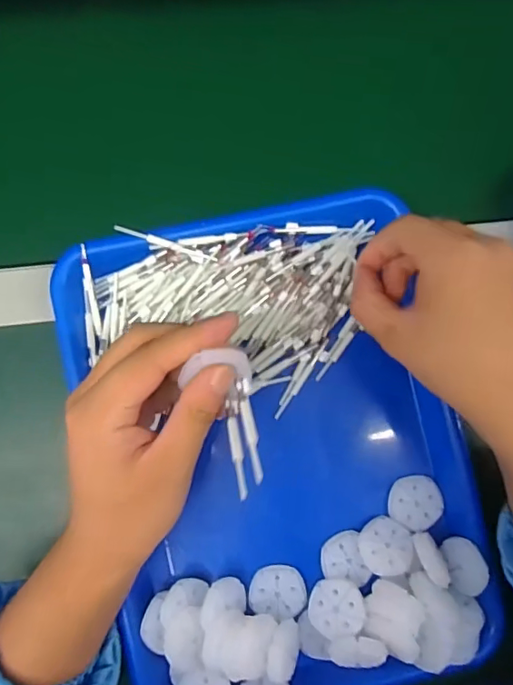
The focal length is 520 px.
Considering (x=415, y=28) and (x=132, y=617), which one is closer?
(x=132, y=617)

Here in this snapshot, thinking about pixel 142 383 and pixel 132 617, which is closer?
pixel 142 383

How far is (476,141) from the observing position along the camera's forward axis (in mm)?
724

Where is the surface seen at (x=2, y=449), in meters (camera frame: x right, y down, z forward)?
(-0.180, 0.077, 0.374)

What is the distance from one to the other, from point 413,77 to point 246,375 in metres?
0.648

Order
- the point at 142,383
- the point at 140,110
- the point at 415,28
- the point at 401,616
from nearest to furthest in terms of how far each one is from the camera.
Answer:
the point at 142,383 < the point at 401,616 < the point at 415,28 < the point at 140,110

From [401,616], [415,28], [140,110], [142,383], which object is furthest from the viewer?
[140,110]

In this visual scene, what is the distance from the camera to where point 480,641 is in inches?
12.90

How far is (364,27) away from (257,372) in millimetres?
608

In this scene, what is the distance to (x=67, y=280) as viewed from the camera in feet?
1.155

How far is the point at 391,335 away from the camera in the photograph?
0.999 ft

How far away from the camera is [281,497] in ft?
1.316

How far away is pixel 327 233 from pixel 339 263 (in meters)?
0.023

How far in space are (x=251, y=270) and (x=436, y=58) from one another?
0.554 metres

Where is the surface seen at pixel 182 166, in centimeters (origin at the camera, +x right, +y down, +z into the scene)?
(-13.4, -31.8, 98.2)

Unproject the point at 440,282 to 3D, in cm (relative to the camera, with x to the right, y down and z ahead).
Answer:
(10.4, -3.3, 29.0)

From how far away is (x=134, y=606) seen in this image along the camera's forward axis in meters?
0.337

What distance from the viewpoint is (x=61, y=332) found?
13.75 inches

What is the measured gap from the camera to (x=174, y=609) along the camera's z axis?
0.327 m

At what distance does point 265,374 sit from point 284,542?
0.134 metres

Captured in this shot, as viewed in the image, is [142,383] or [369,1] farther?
[369,1]

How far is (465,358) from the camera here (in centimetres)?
28.4

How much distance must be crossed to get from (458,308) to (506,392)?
52 millimetres
